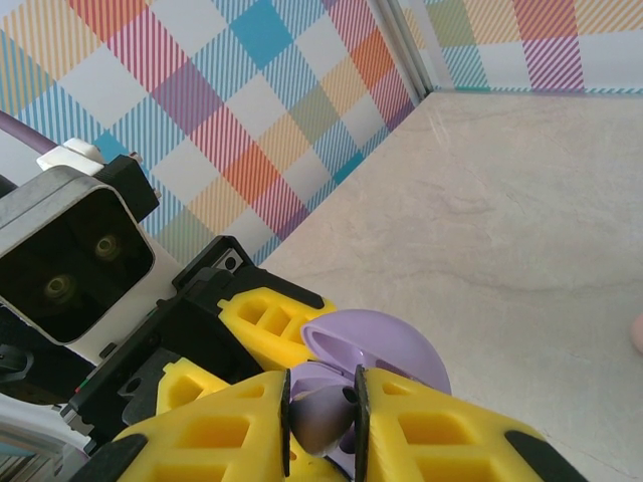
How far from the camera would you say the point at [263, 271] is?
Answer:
around 0.156 metres
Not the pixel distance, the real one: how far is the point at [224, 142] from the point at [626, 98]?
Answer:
around 0.618 metres
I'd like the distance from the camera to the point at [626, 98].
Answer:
around 0.544 metres
